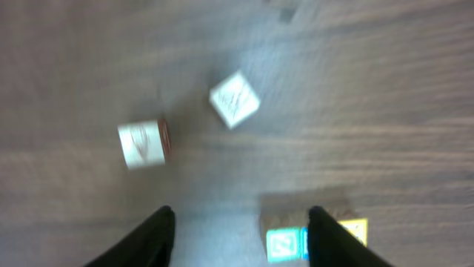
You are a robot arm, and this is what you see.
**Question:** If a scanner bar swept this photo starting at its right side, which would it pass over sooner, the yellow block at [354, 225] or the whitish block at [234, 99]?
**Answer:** the yellow block

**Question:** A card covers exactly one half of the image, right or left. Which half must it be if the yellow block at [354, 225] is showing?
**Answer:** left

